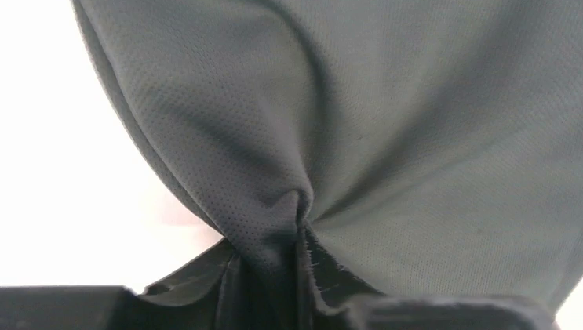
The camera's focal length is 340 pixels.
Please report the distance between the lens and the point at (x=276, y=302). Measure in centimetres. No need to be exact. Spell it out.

Eleven centimetres.

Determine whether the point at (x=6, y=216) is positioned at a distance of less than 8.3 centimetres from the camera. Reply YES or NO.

NO.

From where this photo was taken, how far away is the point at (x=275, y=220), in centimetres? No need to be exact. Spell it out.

Eleven centimetres.

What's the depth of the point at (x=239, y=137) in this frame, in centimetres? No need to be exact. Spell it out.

Eleven centimetres.

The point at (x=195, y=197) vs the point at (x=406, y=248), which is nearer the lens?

The point at (x=195, y=197).

